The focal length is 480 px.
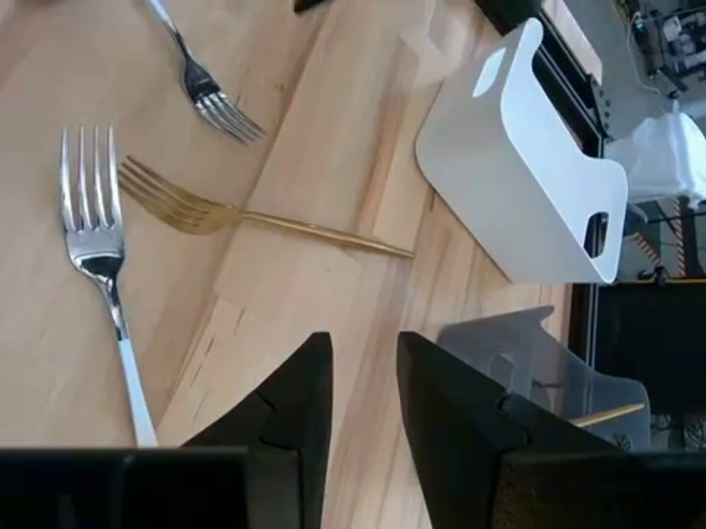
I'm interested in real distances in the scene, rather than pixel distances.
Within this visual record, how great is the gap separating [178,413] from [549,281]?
329 millimetres

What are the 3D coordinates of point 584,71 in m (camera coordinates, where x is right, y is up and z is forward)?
(0.292, 0.245, 0.620)

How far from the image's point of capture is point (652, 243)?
10.737ft

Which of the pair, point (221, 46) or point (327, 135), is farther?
point (327, 135)

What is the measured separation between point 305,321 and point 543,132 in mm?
308

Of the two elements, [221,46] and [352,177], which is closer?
[221,46]

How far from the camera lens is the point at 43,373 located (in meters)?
0.188

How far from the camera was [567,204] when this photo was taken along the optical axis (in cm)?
48.0

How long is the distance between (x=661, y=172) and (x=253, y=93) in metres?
2.147

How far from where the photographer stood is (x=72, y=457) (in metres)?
0.034

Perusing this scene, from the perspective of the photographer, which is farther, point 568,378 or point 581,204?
point 581,204

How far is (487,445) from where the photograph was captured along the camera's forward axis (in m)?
0.066

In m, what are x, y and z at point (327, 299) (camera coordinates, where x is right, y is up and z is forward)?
(-0.017, -0.022, 0.299)

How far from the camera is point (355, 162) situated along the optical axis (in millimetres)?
336

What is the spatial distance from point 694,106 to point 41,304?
16.869 ft

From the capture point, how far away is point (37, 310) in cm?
19.0

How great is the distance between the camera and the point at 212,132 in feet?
0.855

